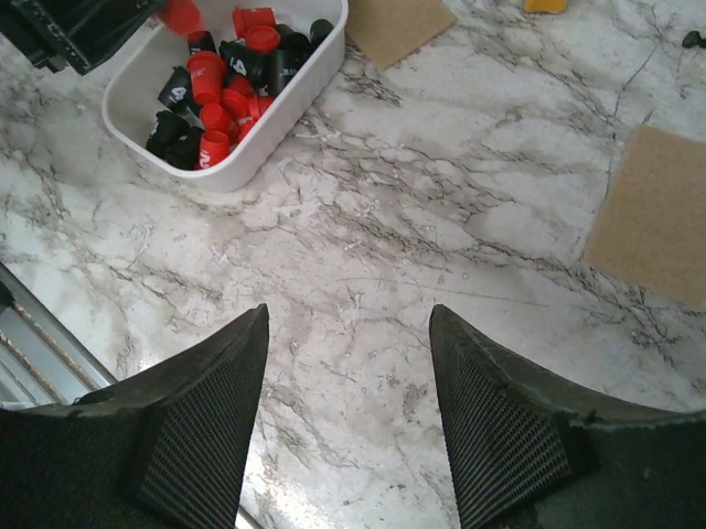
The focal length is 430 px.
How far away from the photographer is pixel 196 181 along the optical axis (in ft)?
1.293

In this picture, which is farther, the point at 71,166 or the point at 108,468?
the point at 71,166

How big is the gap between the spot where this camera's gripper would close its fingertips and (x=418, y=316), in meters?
0.246

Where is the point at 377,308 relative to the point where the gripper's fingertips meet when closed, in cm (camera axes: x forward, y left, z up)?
(24.3, -2.6, -1.9)

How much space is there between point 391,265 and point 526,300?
0.404 ft

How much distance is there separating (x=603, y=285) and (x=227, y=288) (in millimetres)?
340

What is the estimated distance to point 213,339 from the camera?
110mm

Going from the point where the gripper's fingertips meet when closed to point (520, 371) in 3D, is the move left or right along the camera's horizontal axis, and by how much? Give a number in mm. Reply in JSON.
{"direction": "right", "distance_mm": 40}

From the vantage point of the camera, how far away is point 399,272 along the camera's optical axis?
398mm

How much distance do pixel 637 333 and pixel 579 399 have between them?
13.82 inches

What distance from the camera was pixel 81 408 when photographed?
64 mm

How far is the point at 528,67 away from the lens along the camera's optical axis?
43.9cm

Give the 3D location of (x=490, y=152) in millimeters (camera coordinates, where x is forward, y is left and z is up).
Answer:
(419, -131, 111)

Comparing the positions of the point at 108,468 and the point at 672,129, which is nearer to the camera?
the point at 108,468

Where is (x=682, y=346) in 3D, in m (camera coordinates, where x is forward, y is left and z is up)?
(0.354, -0.270, -0.066)

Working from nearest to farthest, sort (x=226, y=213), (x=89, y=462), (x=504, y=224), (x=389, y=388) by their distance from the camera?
1. (x=89, y=462)
2. (x=389, y=388)
3. (x=504, y=224)
4. (x=226, y=213)

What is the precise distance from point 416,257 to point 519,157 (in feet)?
0.461

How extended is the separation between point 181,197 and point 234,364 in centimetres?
38.3

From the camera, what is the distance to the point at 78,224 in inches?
17.74

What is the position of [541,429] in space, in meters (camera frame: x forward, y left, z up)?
(0.063, -0.027, -0.024)

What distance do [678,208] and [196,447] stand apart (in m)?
0.438

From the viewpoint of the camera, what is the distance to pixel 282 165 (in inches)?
17.35

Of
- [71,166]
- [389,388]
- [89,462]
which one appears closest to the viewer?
[89,462]

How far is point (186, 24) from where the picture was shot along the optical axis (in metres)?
0.313

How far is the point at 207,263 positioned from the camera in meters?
0.422

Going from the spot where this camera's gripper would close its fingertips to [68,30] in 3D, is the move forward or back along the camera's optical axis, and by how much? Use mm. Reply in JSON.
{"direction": "forward", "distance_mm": 94}
